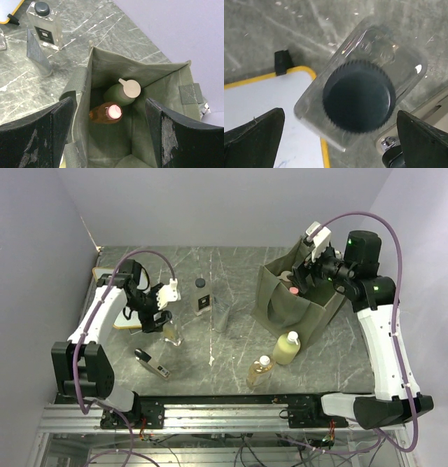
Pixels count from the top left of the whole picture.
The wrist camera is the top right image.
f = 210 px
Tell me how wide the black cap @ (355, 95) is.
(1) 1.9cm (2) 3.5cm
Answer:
(2) 3.5cm
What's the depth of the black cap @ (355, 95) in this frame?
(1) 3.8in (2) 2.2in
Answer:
(1) 3.8in
